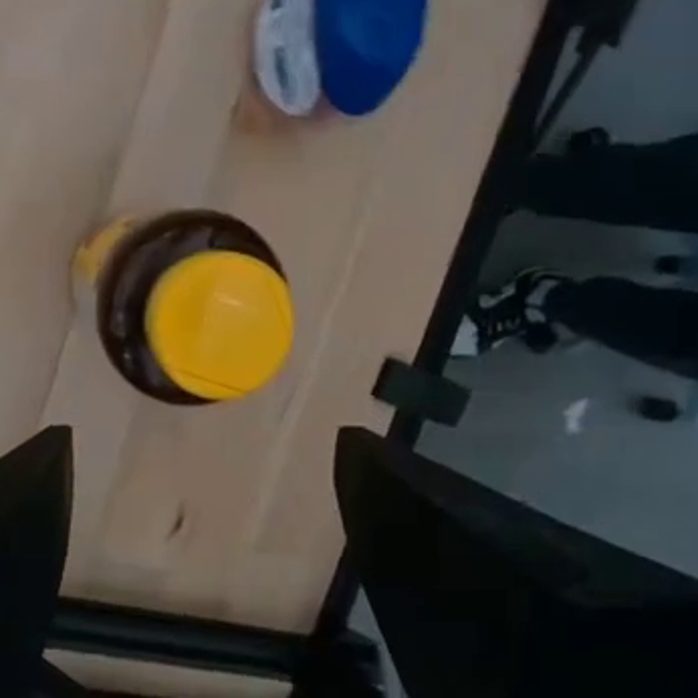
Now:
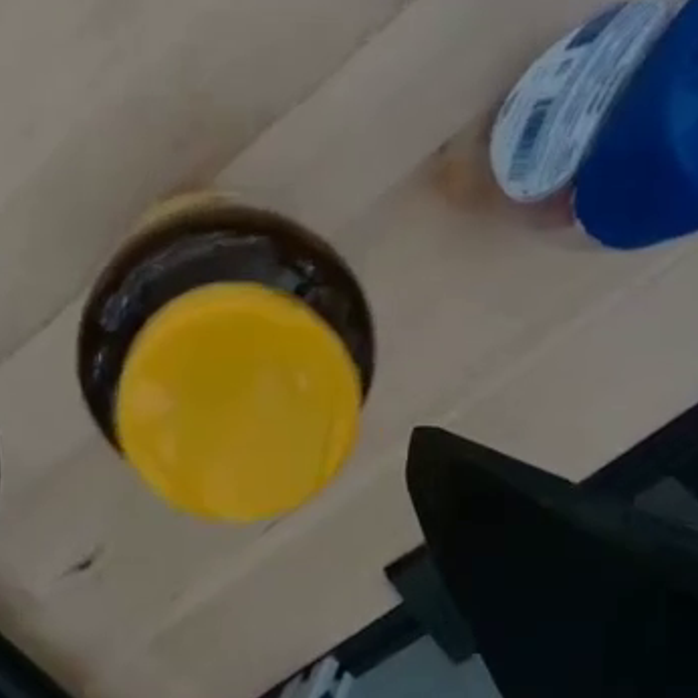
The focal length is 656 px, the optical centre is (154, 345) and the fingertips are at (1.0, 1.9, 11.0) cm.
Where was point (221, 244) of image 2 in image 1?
[153, 247]
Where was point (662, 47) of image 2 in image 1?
out of view
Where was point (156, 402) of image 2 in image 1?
[180, 348]
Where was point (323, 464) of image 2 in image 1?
[287, 333]
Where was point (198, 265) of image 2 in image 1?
[149, 266]
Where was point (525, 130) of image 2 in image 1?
[277, 71]
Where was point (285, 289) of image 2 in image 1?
[204, 248]
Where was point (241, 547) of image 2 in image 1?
[272, 440]
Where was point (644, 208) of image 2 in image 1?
[365, 87]
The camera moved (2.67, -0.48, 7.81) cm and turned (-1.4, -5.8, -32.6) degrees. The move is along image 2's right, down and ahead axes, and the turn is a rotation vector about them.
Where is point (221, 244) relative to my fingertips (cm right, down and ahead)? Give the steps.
Match in image 1: (153, 247)
Lens distortion: small
Corrected for the turn = (153, 247) rotated by (1.4, 5.8, 32.6) degrees = (274, 264)
Disparity in x = 274 - 221 = 53 px
Pixels from centre = 274 - 154 = 120 px
Depth = (focal length · move right - pixels from centre · move ahead) / disparity = (656 · 2.67 - 120 · 7.81) / 53 = (1751.52 - 937.2) / 53 = 814.32 / 53 = 15.4 cm
Right of the camera = (x - centre x) · depth / focal length = (221 - 154) · 15.4 / 656 = 1.6 cm
Down from the camera = (y - centre y) · depth / focal length = (244 - 345) · 15.4 / 656 = -2.4 cm
From the fingertips = (right, down, depth) - fingertips = (1.6, -2.4, 15.4) - (1.0, 1.9, 11.0) = (0.6, -4.3, 4.4) cm
Is that point where the fingertips would close? no
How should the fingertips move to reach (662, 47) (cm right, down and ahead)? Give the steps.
Match in image 1: out of view, so can't triangulate
Estimated depth ≈ 15.8 cm
Right of the camera ≈ 12.4 cm
Down from the camera ≈ -7.3 cm
From the fingertips = (right, down, depth) - fingertips = (12.4, -7.3, 15.8) - (1.0, 1.9, 11.0) = (11.4, -9.2, 4.8) cm
Is that point where the fingertips would close? no
